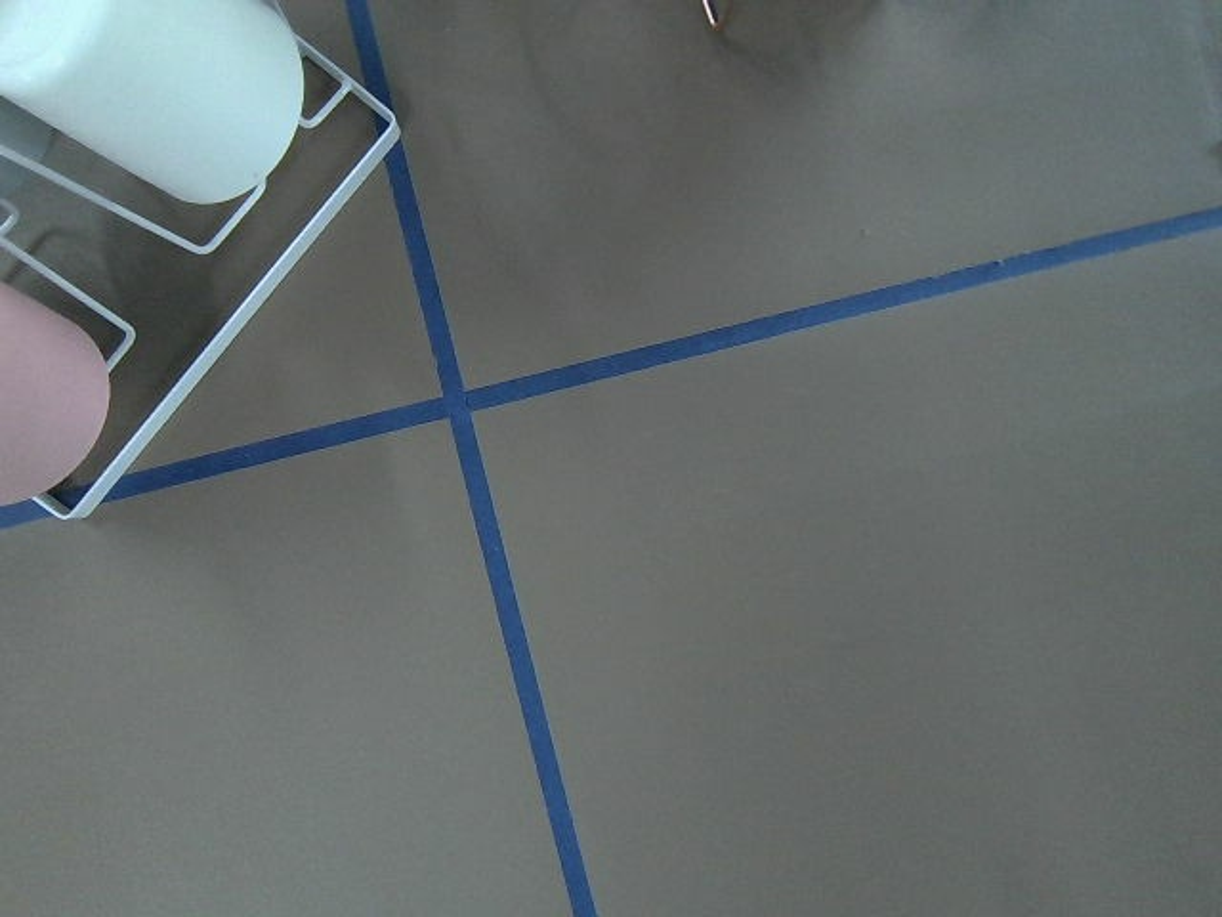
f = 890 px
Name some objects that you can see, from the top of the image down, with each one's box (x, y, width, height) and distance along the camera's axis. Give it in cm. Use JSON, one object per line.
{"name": "white cup", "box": [0, 0, 304, 203], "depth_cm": 28.4}
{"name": "pink cup", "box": [0, 283, 111, 221], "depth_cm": 31.0}

